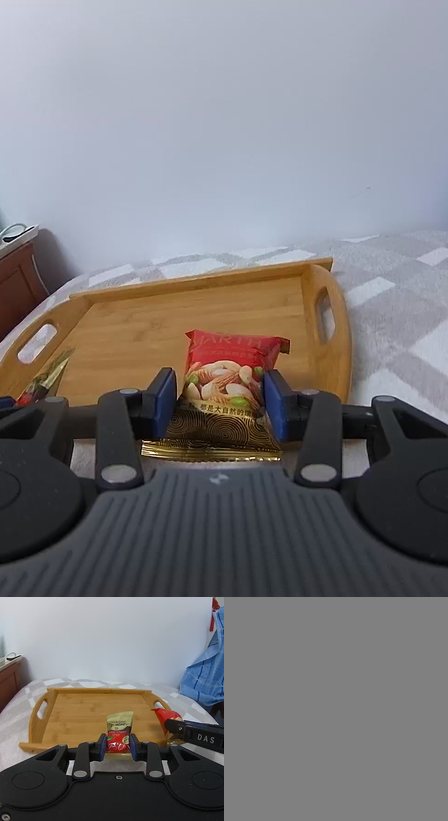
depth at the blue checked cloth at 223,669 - 20.2 inches
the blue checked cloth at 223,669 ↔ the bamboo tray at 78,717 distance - 31.4 inches
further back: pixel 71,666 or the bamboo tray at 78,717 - pixel 71,666
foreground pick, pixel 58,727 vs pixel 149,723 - pixel 58,727
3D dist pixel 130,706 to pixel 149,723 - 3.3 inches
